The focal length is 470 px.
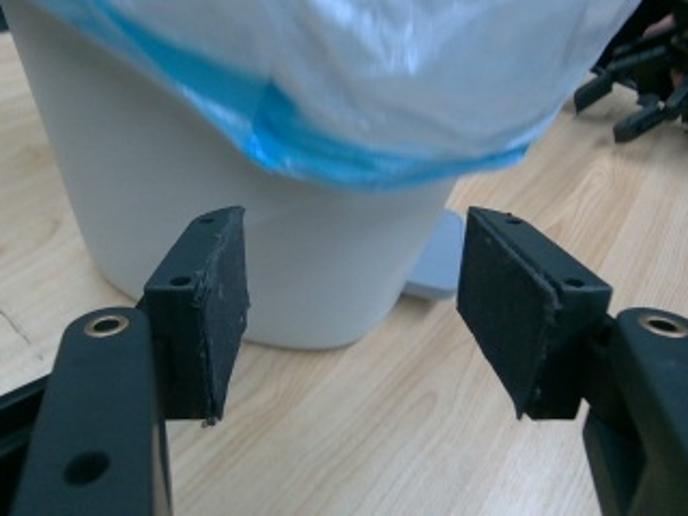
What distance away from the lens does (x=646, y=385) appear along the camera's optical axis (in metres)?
0.062

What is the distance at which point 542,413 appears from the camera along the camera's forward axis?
8.5 cm

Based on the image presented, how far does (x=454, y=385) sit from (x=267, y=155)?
0.177 m

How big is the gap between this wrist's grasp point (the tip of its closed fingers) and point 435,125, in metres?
0.036

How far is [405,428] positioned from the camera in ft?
0.744

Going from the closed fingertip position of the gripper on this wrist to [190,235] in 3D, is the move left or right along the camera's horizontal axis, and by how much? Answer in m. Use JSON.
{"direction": "left", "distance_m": 0.031}

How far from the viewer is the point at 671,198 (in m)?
0.422

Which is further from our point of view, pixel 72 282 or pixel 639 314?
pixel 72 282

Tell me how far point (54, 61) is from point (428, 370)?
215 millimetres

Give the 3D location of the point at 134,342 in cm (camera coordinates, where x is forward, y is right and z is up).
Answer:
(6.8, -3.1, -1.3)

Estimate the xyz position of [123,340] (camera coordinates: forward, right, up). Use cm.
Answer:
(6.8, -3.3, -1.2)

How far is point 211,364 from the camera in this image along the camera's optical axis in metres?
0.080

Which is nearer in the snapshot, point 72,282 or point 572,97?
point 72,282

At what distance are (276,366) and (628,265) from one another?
26.9 cm

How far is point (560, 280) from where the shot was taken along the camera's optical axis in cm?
7.9

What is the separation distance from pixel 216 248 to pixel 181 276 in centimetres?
1.2

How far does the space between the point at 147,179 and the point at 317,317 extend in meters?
0.097

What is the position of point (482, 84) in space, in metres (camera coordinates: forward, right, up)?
(0.108, 0.032, 0.040)

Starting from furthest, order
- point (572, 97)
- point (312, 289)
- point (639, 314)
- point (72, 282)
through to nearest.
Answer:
point (572, 97), point (72, 282), point (312, 289), point (639, 314)

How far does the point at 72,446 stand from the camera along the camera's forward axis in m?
0.051

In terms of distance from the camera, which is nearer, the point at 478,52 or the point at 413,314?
the point at 478,52

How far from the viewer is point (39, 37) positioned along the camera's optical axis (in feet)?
0.471

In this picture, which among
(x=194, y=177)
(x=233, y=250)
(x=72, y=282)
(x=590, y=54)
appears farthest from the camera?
(x=72, y=282)

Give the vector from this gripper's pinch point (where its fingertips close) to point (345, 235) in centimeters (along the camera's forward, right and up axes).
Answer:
(7.2, 0.0, 0.4)

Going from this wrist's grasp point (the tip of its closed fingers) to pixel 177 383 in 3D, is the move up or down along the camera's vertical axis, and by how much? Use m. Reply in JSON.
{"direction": "down", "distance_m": 0.026}

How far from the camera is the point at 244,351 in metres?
0.238

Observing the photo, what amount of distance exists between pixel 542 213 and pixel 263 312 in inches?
9.86
